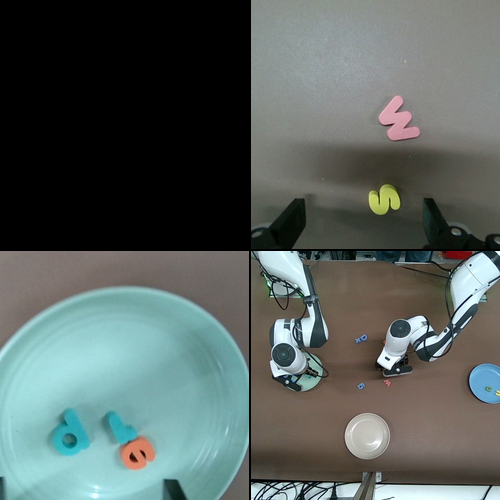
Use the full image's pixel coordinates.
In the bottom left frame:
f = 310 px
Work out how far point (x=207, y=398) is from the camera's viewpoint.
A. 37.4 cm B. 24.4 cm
B.

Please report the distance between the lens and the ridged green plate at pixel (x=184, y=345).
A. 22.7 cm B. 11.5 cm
A.

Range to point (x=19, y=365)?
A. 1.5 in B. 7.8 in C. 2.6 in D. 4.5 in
B.

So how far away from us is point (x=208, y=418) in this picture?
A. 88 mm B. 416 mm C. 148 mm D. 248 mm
D.

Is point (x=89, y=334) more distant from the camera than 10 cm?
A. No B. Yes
B.

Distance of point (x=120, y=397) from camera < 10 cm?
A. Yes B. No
B.

